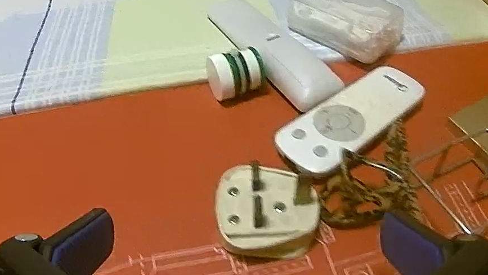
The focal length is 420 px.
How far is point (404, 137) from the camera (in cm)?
25.0
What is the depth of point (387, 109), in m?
0.26
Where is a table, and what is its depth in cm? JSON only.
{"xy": [45, 159], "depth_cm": 25.1}
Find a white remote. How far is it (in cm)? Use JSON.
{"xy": [349, 128], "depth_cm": 24.8}
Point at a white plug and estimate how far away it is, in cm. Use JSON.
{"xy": [266, 212], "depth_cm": 19.9}
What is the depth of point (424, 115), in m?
0.27
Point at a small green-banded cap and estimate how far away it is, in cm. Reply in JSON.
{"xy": [235, 74], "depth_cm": 27.3}
